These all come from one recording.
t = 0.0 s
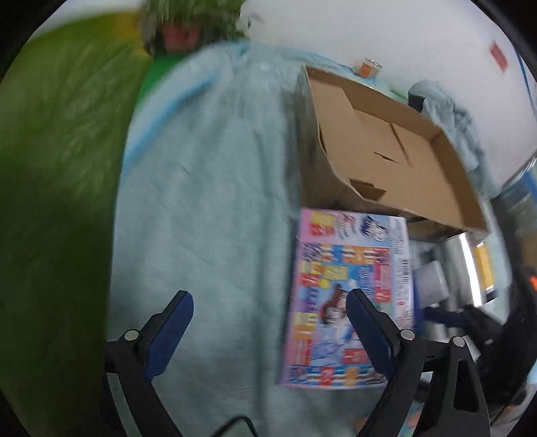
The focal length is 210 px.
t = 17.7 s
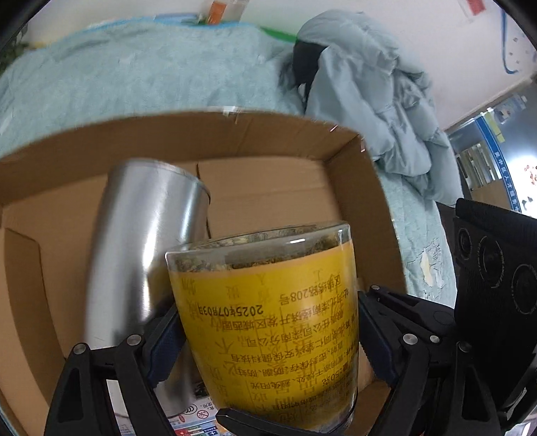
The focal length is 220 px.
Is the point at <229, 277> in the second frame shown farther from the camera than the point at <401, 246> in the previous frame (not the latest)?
no
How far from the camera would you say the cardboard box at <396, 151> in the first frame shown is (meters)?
~0.40 m
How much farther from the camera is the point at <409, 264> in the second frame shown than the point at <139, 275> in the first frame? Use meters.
0.17 m
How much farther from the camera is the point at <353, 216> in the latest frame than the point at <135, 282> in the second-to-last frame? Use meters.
0.10 m
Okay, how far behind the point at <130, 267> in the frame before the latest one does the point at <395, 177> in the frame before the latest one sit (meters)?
~0.16 m
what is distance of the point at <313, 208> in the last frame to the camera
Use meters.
~0.28 m
